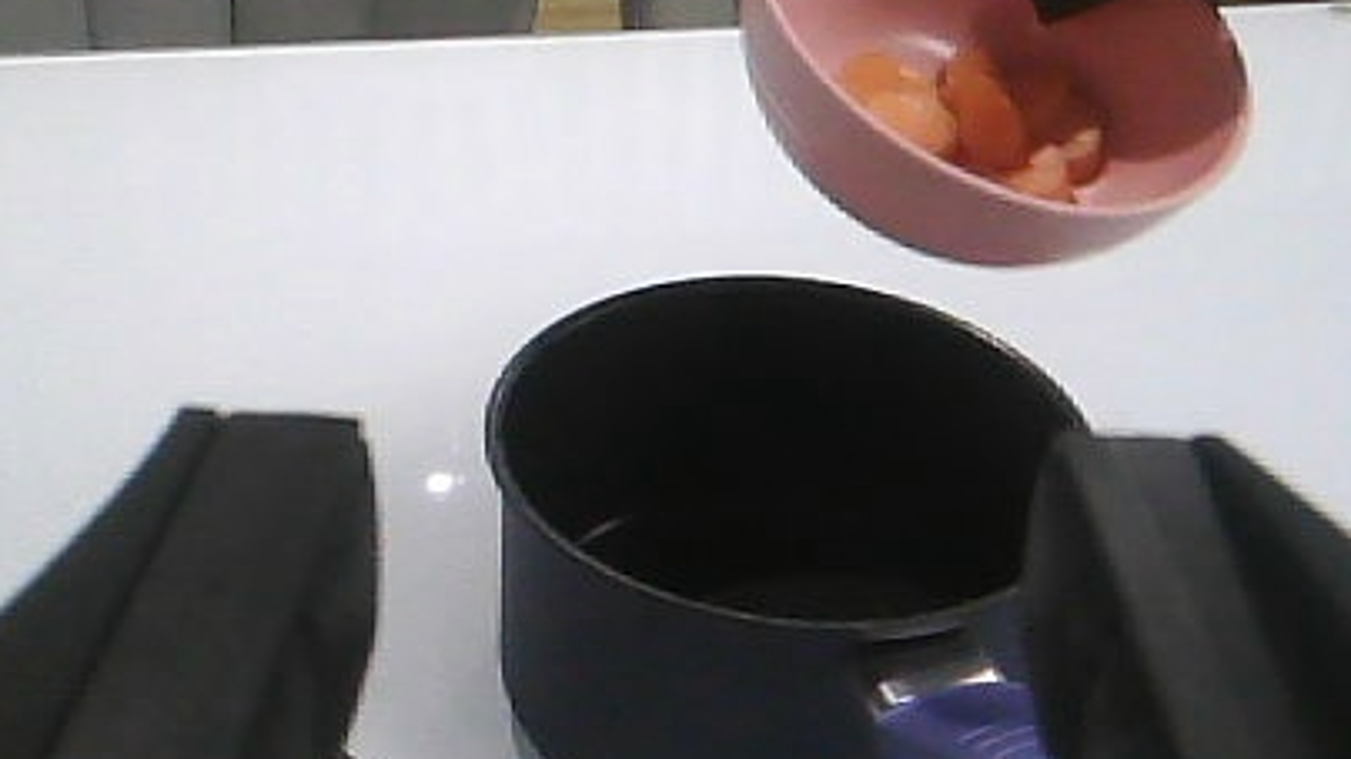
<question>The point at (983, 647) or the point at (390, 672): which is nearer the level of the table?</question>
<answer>The point at (390, 672) is lower.</answer>
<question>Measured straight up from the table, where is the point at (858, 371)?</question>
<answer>It's 2.7 inches up.</answer>
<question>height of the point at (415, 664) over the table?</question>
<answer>Its height is 0.0 inches.</answer>
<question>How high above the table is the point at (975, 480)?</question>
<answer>It's 2.0 inches up.</answer>
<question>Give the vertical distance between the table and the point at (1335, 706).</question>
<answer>Its height is 11.0 inches.</answer>
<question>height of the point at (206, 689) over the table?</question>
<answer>Its height is 11.0 inches.</answer>
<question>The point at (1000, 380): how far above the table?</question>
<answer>Its height is 3.3 inches.</answer>
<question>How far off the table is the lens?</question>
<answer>It's 13.3 inches up.</answer>
